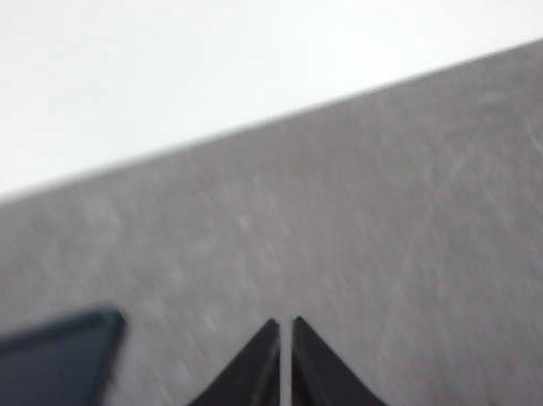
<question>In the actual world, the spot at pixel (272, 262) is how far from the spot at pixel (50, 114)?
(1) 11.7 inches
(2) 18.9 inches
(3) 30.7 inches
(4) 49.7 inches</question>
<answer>2</answer>
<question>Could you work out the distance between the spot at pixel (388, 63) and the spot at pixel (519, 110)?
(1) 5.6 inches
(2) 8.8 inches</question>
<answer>2</answer>
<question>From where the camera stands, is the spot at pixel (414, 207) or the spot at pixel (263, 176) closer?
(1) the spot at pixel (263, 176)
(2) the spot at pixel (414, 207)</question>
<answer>2</answer>
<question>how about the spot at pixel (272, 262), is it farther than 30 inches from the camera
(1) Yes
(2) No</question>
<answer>2</answer>
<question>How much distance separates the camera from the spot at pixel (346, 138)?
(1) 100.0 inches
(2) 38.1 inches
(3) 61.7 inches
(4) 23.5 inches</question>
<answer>4</answer>
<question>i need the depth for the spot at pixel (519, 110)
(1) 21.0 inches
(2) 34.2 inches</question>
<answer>1</answer>
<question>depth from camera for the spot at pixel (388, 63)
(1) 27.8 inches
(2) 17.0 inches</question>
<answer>1</answer>
